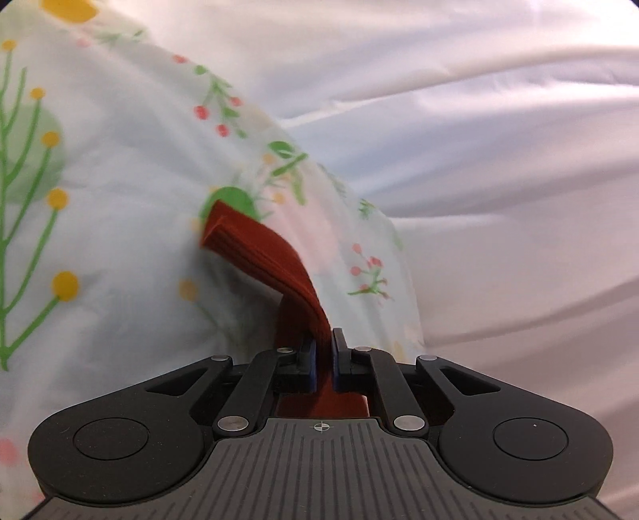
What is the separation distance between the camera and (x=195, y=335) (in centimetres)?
13.5

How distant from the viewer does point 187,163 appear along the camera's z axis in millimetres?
156

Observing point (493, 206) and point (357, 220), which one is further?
point (493, 206)

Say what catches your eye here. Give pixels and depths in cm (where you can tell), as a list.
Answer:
- floral sheet [100, 200]: 10.8 cm
- sweater [260, 252]

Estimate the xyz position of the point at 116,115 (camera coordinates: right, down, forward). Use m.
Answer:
(-0.111, -0.080, 0.118)

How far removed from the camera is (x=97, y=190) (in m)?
0.107

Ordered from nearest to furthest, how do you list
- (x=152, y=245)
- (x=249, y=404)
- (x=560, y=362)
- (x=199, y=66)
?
(x=249, y=404), (x=152, y=245), (x=199, y=66), (x=560, y=362)

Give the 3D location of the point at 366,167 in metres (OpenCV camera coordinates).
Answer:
(0.071, -0.138, 0.414)

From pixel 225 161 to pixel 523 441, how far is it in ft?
0.676

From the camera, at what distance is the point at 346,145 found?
1.232ft

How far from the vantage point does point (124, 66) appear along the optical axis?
0.399 feet

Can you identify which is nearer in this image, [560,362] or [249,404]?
[249,404]

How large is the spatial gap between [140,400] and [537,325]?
0.478 metres

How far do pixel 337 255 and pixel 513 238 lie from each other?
0.308 m

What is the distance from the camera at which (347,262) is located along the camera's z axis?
0.922 feet

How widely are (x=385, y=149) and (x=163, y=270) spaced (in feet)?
1.209

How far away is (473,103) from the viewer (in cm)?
33.5

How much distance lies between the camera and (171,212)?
0.462 ft
